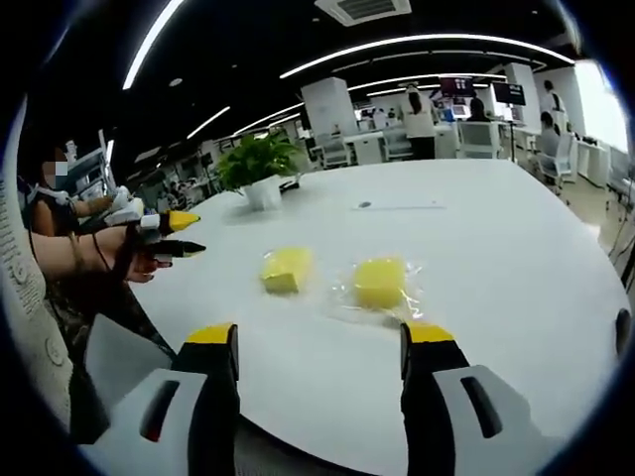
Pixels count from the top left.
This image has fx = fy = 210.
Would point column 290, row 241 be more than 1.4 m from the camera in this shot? nope
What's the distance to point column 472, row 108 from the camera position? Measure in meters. roughly 1.808 m
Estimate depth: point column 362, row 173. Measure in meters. roughly 0.998 m
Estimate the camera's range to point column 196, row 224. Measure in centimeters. roughly 106.5 cm
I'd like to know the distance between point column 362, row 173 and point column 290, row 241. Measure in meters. roughly 0.623 m
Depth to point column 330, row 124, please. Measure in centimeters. roughly 500.8 cm
